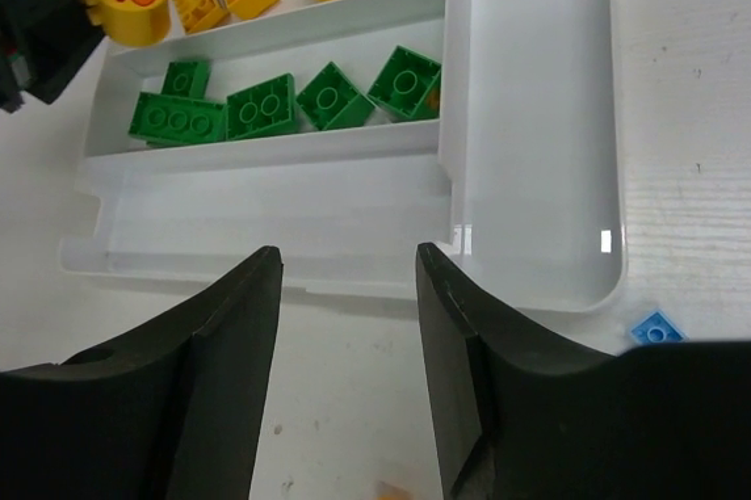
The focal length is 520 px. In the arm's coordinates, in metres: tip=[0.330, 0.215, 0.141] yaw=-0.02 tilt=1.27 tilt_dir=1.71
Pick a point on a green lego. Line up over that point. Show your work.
Green lego: at (406, 89)
Spot straight below the gripper: (467, 305)
Offset right in the image ≈ -0.017 m
Offset up in the image ≈ 0.110 m
Image right, in the arm's axes = (cos(yaw), sin(yaw)) = (cos(-0.02), sin(-0.02)) = (1.000, -0.020)
Image up, in the arm's axes = (-sin(yaw), cos(yaw)) = (0.020, 1.000)
Move = offset right × image right + offset up × image up = -0.017 × (1.000, -0.020) + 0.110 × (0.020, 1.000) = (-0.015, 0.110) m
Target = tip + move = (0.330, 0.215) + (-0.015, 0.110) = (0.315, 0.325) m
Distance to move = √((-0.015)² + 0.110²) = 0.111 m
Lined up before moving (within 0.02 m)? 0.111 ≥ 0.02, so no
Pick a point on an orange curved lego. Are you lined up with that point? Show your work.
Orange curved lego: at (129, 4)
Spot straight below the gripper: (467, 305)
Offset right in the image ≈ -0.139 m
Offset up in the image ≈ 0.153 m
Image right, in the arm's axes = (cos(yaw), sin(yaw)) = (cos(-0.02), sin(-0.02)) = (1.000, -0.020)
Image up, in the arm's axes = (-sin(yaw), cos(yaw)) = (0.020, 1.000)
Move = offset right × image right + offset up × image up = -0.139 × (1.000, -0.020) + 0.153 × (0.020, 1.000) = (-0.136, 0.156) m
Target = tip + move = (0.330, 0.215) + (-0.136, 0.156) = (0.194, 0.371) m
Distance to move = √((-0.136)² + 0.156²) = 0.207 m
Lined up (within 0.02 m)? 0.207 ≥ 0.02, so no
